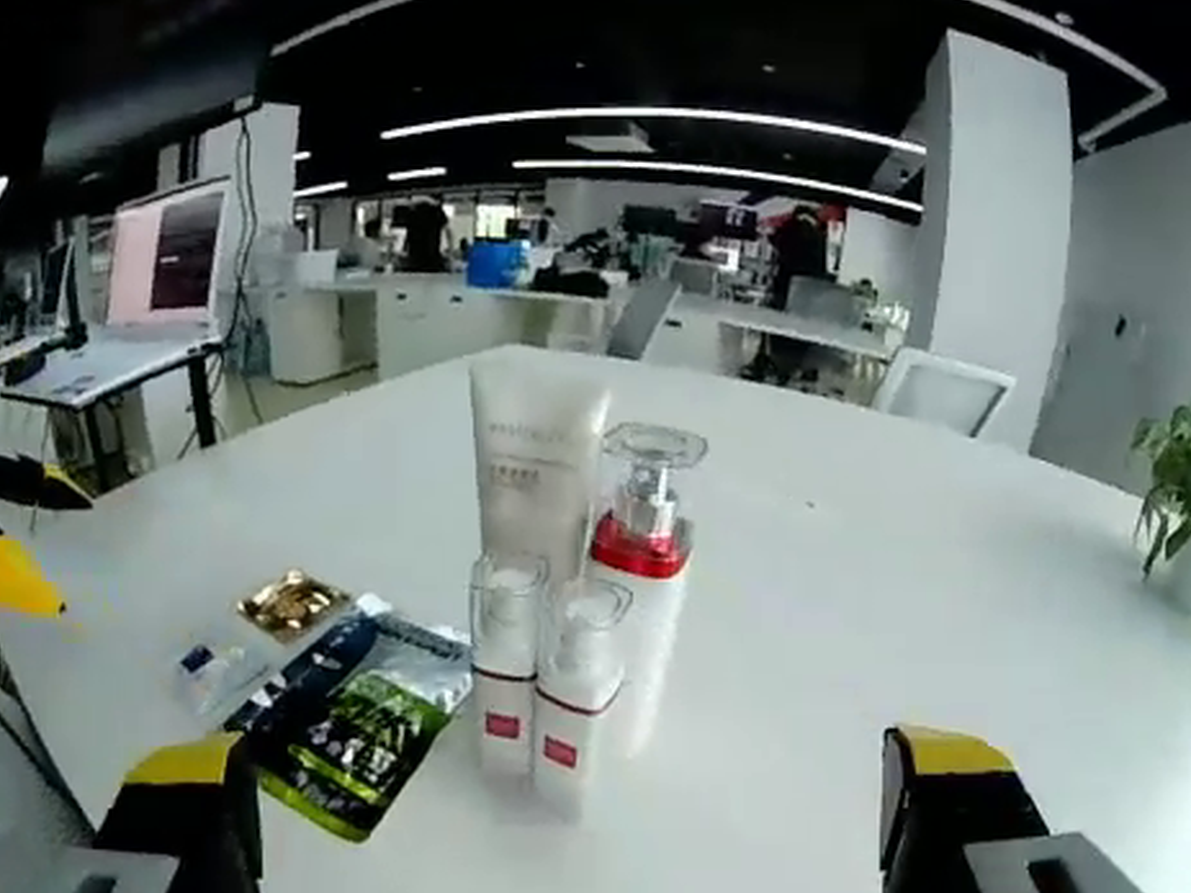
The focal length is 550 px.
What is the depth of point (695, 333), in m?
2.28
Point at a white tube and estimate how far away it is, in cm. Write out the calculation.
Position in the image: (538, 423)
Opposite edges: (478, 465), (595, 483)
Size in the image = √((595 − 478)² + (483 − 465)²) = 118 px
Real size ≈ 5.0 cm
Distance from the camera = focal length × real size / size in the image = 550 × 5.0 / 118 = 23.3 cm
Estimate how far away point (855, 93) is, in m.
3.02
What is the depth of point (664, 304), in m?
2.02
